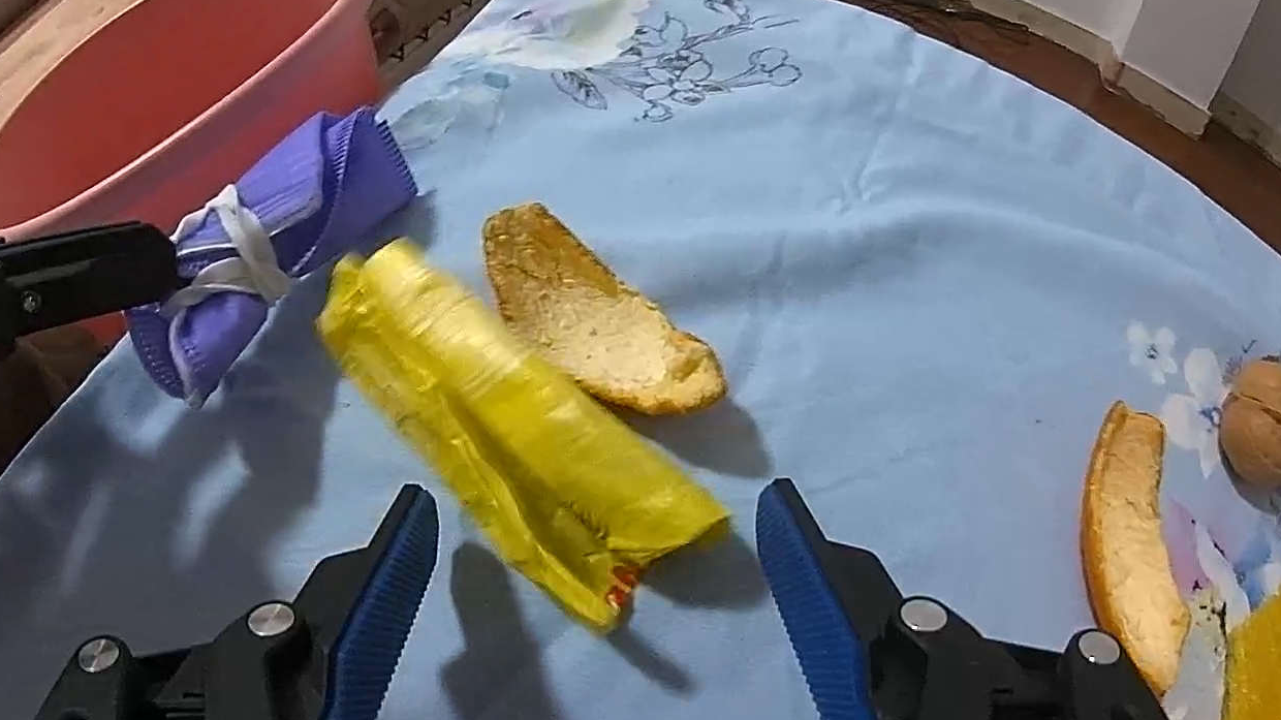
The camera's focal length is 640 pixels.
- Wider than 1 cm? I mean the yellow bag. Return a boolean.
= true
- what's the real distance the blue floral tabletop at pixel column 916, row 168 to the yellow bag at pixel column 503, row 417
(Unit: centimeters) Digits only.
= 15.2
- Find the distance between the blue floral tabletop and the camera. (Unit: centimeters) Digits only.
= 18.2
- Along the viewing direction, how far away is the yellow bag? (Unit: centimeters) Digits only.
= 11.9
